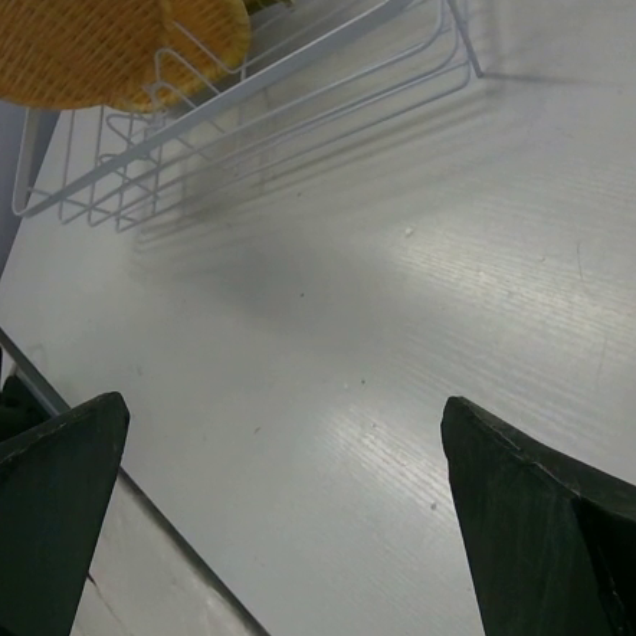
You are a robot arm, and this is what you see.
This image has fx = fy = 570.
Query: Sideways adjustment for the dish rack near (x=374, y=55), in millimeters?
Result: Something like 55 mm to the right.
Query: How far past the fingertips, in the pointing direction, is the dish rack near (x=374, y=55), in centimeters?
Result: Approx. 33.2 cm.
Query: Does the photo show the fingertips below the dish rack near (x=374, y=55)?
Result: Yes.
